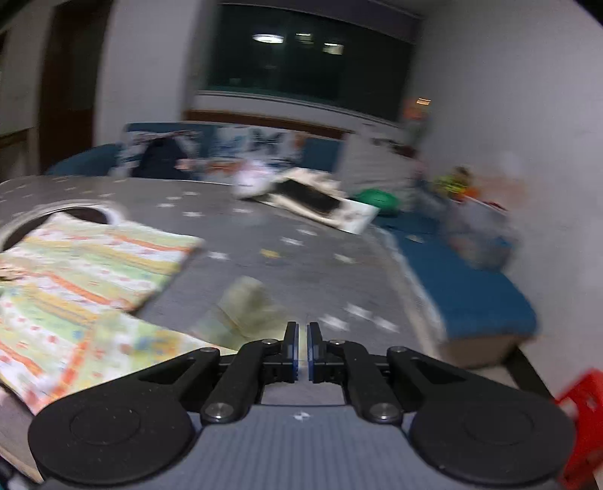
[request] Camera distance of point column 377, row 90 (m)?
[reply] The camera sees point column 377, row 90 at a depth of 2.453 m.
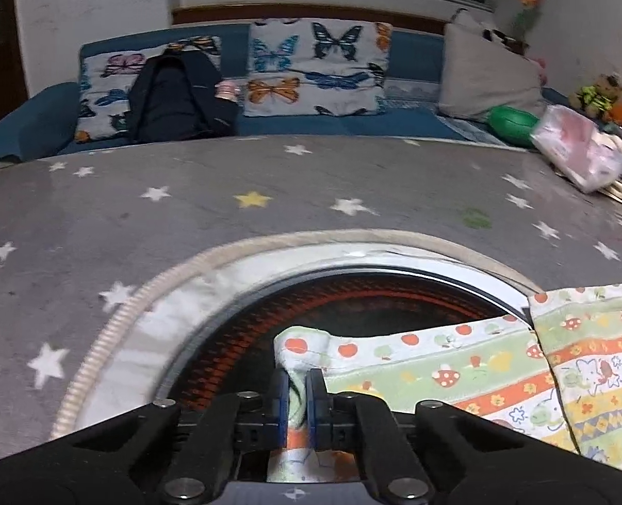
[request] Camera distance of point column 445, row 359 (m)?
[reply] The camera sees point column 445, row 359 at a depth of 0.184 m.
